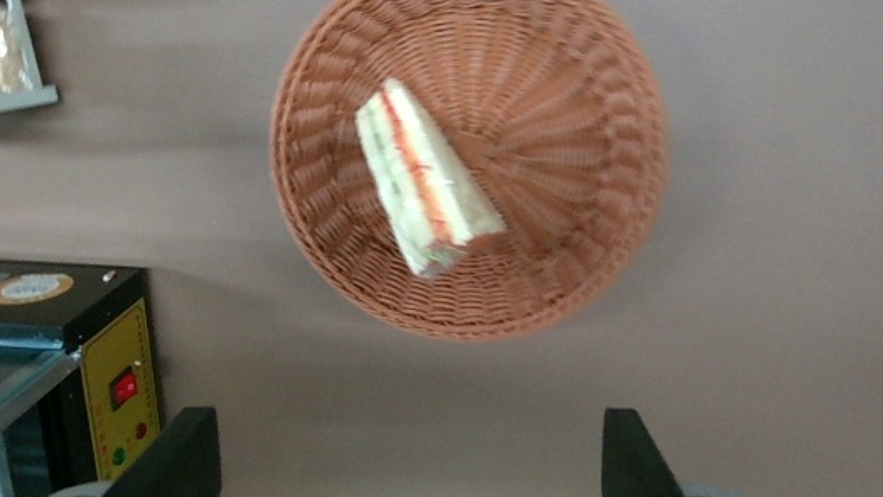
Q: Quick one: is the sandwich under 0.034 metres wide?
A: no
